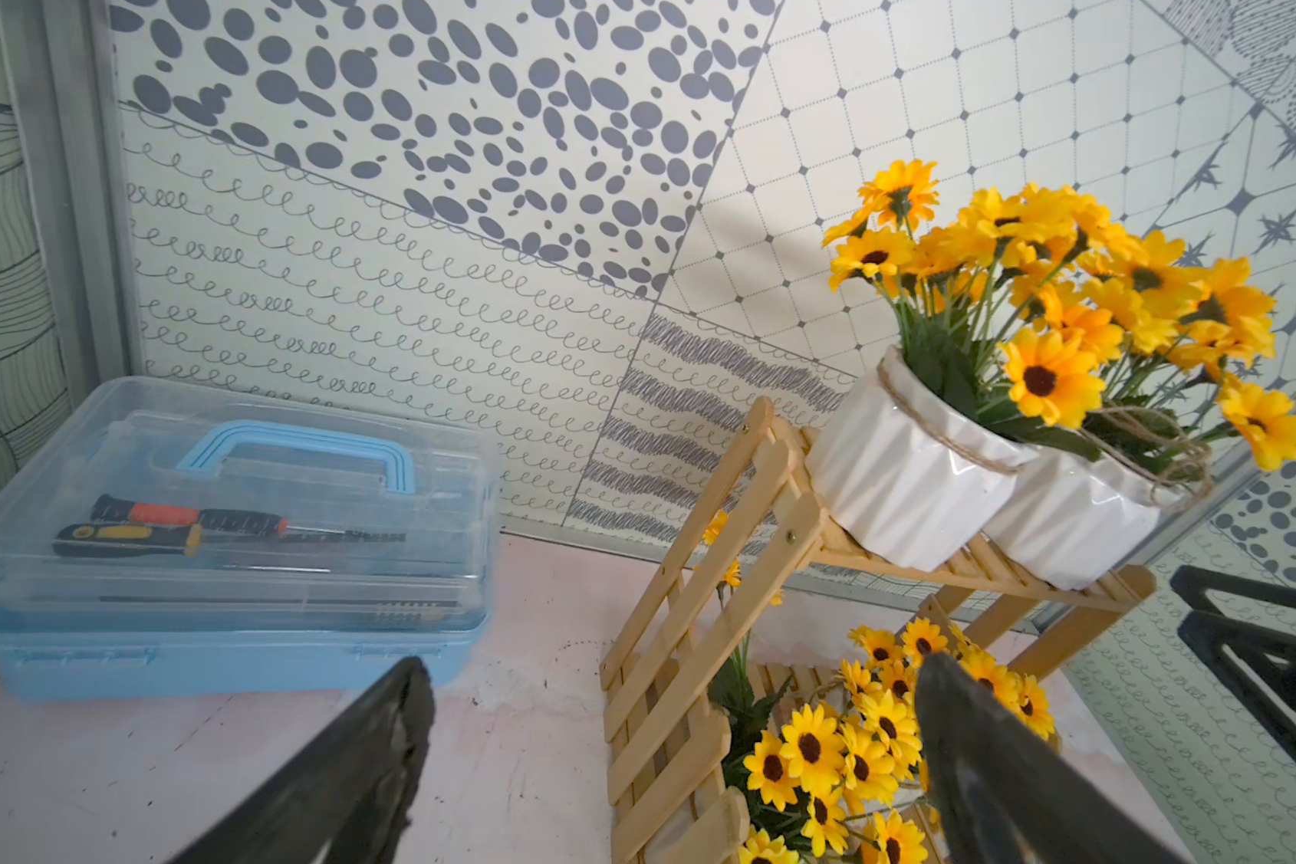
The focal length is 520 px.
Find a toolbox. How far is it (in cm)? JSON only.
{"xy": [220, 540], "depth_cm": 32.1}
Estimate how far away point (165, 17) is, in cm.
31.2
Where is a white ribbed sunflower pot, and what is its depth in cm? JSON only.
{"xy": [910, 470], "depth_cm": 24.3}
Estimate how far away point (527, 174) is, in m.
0.388
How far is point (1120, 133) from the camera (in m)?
0.434
